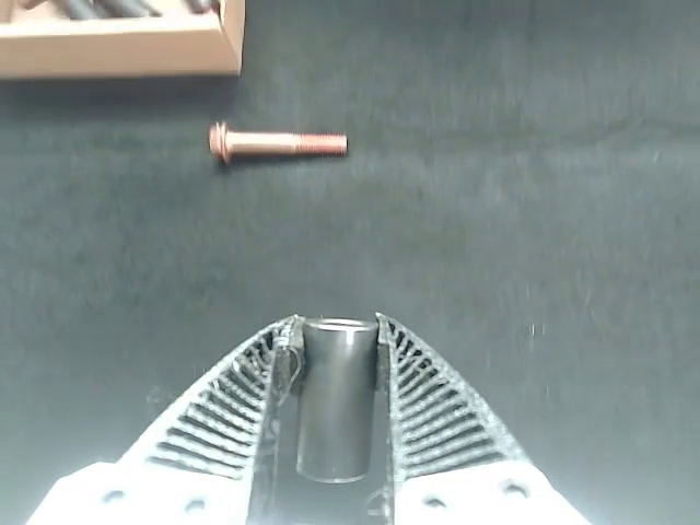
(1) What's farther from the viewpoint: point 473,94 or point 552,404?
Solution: Point 473,94
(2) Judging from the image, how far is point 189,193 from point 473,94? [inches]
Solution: 7 inches
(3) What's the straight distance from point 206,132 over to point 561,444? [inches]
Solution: 10 inches
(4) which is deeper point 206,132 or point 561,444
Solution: Point 206,132
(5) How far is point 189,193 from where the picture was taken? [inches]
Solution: 11 inches
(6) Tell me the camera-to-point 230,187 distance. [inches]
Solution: 11 inches
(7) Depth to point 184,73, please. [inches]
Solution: 12 inches
